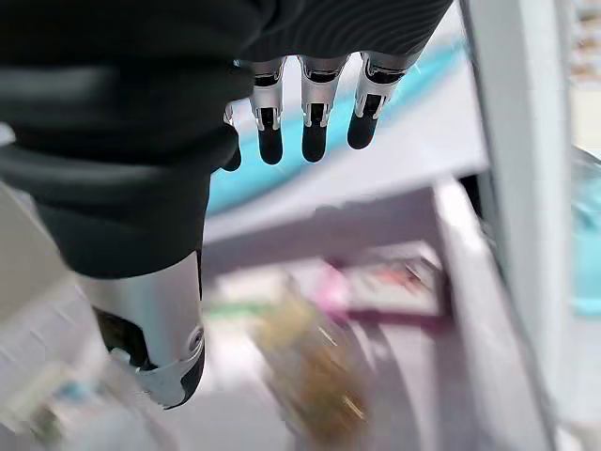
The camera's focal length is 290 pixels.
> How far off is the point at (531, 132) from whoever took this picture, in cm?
About 15.6cm from the camera.
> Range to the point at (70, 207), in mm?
40mm from the camera.
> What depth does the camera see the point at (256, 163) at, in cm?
Maybe 19.7cm.
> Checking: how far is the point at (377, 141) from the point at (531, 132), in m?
Around 0.080m, point to point.
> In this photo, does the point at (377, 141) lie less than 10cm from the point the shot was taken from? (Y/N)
N
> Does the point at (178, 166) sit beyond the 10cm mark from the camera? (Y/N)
N
